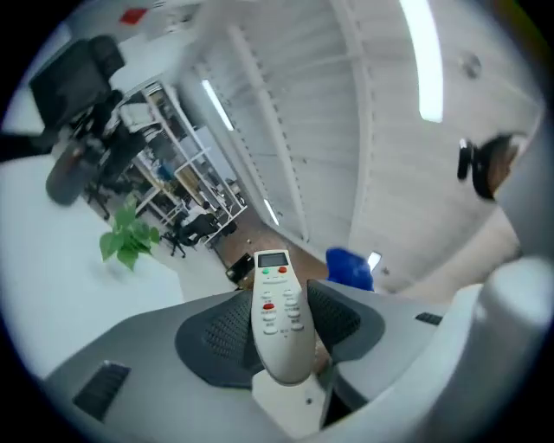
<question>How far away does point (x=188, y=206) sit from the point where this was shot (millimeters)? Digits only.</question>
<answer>2505</answer>
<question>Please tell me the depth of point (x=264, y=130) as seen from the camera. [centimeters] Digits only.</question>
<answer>236.7</answer>
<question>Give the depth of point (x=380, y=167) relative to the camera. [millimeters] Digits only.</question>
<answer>1416</answer>
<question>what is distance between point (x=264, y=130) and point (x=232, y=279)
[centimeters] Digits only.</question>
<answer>432.8</answer>
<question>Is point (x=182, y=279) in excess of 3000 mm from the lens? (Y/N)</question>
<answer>N</answer>
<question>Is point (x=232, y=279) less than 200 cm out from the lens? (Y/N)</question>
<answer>N</answer>
